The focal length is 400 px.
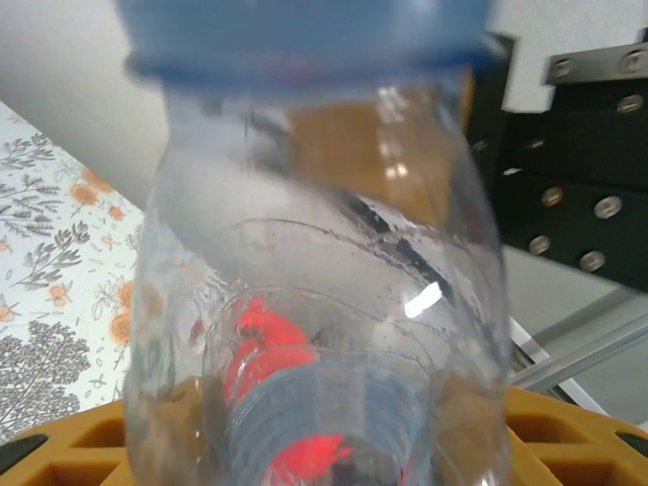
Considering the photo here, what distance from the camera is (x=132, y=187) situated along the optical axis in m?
0.623

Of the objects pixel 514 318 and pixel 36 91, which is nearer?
pixel 36 91

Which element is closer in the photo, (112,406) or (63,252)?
(112,406)

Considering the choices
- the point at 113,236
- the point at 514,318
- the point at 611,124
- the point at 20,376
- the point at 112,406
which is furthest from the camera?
the point at 514,318

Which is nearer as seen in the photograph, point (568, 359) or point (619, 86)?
point (619, 86)

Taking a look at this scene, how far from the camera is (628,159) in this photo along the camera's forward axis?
0.101m

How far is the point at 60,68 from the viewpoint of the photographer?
0.547 meters

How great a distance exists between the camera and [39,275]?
351mm

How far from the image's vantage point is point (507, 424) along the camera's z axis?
0.069 m

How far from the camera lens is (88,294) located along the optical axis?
375 millimetres

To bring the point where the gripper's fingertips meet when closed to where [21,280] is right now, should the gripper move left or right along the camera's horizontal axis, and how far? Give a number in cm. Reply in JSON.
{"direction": "left", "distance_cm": 25.6}

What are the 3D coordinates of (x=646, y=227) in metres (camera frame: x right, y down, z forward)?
(0.082, -0.004, 0.099)

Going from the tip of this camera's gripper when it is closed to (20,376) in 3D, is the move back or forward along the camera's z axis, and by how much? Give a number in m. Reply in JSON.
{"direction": "forward", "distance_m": 0.199}

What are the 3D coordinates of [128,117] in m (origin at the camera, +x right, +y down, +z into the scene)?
(-0.278, -0.182, 0.575)

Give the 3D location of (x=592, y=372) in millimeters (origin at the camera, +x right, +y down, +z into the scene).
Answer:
(518, 244, 748)

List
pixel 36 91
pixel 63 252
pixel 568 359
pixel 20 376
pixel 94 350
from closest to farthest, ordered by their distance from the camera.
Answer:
pixel 20 376 < pixel 94 350 < pixel 63 252 < pixel 36 91 < pixel 568 359

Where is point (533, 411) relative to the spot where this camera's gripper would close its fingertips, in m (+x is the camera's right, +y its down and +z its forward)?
(0.036, -0.005, -0.023)

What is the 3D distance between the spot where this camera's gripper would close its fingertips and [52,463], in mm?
54

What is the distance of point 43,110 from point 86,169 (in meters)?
0.186

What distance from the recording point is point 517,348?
71.8 cm

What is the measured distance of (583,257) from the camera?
4.40 inches

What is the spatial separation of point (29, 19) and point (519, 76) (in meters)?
0.642

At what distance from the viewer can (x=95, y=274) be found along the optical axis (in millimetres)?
394

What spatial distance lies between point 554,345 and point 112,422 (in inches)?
32.04

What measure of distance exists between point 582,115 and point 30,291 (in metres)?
0.400

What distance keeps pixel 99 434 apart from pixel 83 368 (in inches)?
12.27
